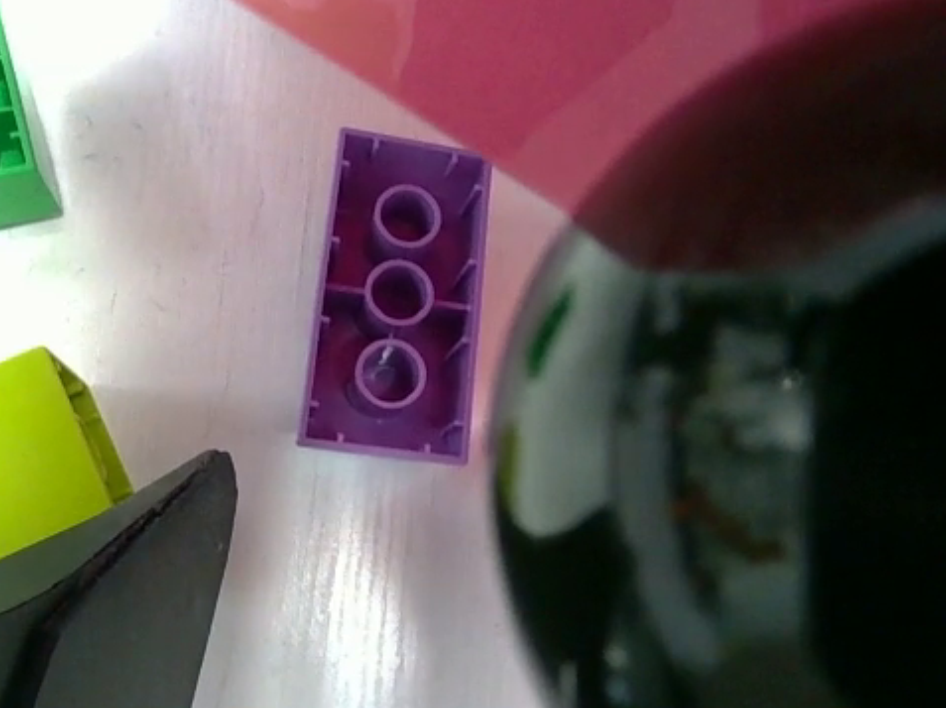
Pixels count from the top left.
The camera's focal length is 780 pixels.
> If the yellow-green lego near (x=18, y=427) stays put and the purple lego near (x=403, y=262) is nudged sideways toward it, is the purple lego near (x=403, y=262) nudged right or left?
left
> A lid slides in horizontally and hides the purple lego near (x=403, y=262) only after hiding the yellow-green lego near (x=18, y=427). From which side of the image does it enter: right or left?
left
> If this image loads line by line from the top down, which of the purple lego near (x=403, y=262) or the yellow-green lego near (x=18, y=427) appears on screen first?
the purple lego
